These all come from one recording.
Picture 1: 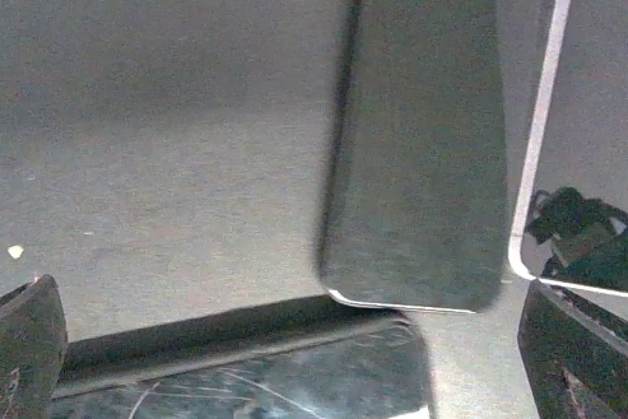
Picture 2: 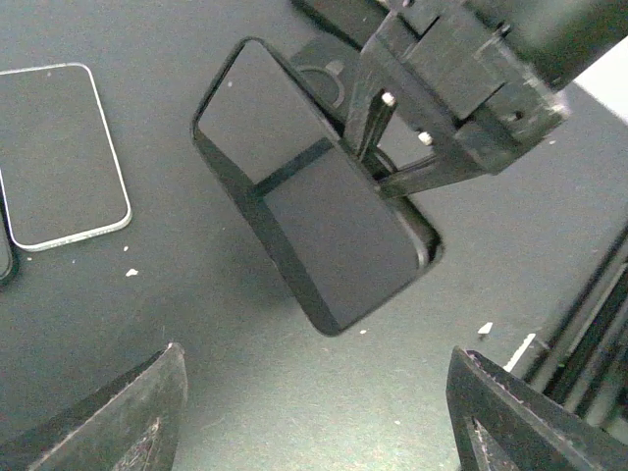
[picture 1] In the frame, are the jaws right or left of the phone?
left
